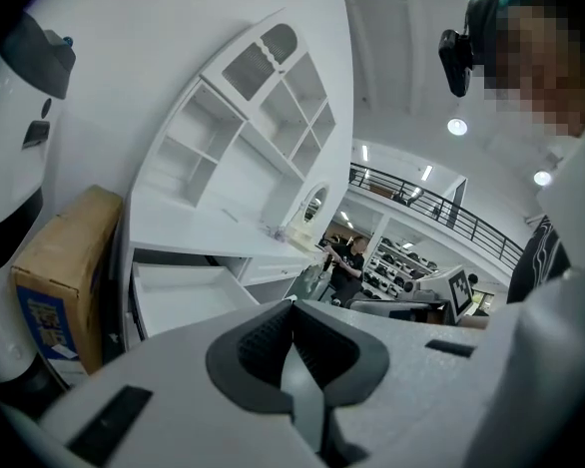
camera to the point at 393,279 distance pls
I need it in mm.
The camera is 3807 mm from the point at 393,279.
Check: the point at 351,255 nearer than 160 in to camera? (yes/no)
Yes.
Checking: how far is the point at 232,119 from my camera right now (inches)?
The point at 232,119 sits about 24.2 in away.
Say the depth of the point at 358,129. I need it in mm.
4363 mm, roughly.
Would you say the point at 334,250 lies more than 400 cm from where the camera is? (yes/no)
No.
